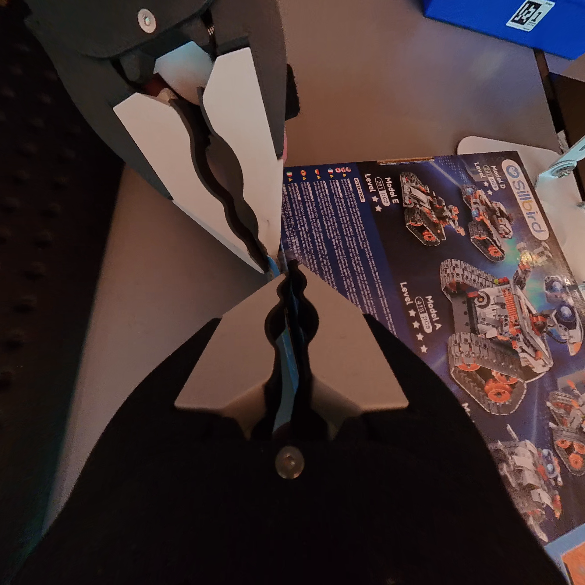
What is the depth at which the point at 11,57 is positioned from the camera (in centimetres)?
18.3

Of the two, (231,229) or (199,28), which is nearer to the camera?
(199,28)

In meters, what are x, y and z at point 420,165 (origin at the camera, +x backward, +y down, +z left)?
(-0.187, -0.097, -0.098)

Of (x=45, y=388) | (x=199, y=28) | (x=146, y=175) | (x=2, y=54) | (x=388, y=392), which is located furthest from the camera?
(x=2, y=54)

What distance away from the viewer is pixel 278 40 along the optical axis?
9.3cm

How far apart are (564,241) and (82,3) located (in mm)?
413

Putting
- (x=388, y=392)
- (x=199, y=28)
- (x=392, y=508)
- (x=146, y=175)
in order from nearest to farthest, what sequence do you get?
(x=392, y=508)
(x=388, y=392)
(x=199, y=28)
(x=146, y=175)

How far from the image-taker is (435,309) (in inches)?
6.30

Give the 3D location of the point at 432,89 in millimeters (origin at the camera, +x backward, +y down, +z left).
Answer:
(-299, -247, -170)

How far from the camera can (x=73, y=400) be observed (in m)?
0.16

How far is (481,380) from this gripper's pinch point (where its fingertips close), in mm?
137

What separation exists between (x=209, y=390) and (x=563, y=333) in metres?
0.24

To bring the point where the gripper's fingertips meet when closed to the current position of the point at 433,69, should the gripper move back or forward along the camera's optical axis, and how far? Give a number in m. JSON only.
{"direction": "forward", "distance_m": 0.155}

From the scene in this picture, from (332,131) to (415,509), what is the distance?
0.29 m

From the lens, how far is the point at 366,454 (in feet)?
0.17

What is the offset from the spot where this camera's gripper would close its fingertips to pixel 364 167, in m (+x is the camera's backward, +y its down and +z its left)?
(-0.026, -0.076, -0.052)

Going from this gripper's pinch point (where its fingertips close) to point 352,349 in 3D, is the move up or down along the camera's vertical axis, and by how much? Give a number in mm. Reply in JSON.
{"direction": "down", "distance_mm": 34}

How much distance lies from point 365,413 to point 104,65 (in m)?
0.15

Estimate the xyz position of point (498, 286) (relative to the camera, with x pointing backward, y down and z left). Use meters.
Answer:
(-0.173, -0.004, -0.145)

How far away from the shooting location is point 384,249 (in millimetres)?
164

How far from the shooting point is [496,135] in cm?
30.3

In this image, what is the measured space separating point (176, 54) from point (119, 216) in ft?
0.42

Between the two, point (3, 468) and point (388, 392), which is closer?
point (388, 392)

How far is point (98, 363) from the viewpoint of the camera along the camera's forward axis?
0.550 feet

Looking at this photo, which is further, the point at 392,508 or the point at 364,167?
the point at 364,167

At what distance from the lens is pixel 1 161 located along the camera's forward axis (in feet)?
0.54

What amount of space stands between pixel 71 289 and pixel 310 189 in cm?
17.3
